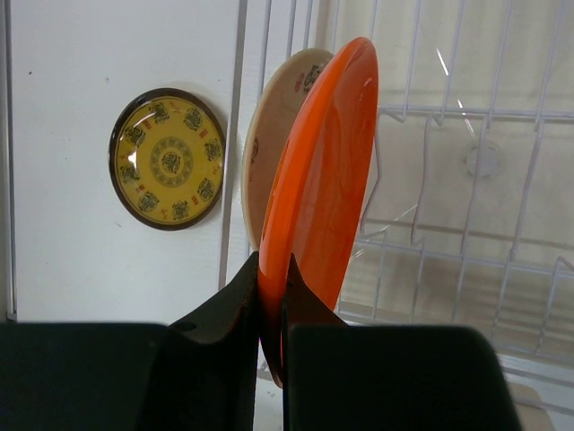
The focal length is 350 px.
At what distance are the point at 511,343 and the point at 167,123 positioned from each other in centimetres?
38.7

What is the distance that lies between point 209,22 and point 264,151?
24.3 centimetres

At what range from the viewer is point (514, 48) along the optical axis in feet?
0.88

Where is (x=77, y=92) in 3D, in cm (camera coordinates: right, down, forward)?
(-25.3, -15.2, 42.0)

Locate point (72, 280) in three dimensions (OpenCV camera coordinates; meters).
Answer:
(-0.281, 0.081, 0.457)

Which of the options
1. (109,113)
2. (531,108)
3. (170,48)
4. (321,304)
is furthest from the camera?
(109,113)

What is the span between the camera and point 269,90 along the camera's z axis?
0.18 metres

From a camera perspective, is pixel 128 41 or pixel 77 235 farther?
pixel 77 235

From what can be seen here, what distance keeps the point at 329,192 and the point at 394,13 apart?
192mm

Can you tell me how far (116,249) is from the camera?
0.43 metres

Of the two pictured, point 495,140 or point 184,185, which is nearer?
point 495,140

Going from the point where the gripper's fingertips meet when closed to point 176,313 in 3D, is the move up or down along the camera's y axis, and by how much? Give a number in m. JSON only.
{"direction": "down", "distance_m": 0.095}

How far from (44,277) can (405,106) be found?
1.625 feet

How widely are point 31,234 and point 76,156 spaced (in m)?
0.14

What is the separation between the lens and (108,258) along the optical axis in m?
0.43

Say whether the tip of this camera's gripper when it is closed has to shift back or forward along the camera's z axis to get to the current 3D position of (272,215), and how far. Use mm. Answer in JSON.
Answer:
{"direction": "back", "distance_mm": 46}

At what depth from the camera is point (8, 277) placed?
20.05 inches

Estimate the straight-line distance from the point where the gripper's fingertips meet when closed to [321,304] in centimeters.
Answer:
6.1

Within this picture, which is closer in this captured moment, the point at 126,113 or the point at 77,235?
the point at 126,113

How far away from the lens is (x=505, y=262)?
0.931ft

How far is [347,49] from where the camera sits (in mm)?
128

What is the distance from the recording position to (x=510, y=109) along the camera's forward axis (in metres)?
0.27

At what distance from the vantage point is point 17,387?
0.100 ft

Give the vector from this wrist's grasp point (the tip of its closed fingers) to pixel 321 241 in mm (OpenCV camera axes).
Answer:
(26, -3, 51)

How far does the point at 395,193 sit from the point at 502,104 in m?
0.11

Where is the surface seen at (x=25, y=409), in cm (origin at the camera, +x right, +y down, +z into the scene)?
(-2.2, 1.6, 2.9)

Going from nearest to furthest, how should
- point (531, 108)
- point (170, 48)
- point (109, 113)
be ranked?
point (531, 108) < point (170, 48) < point (109, 113)
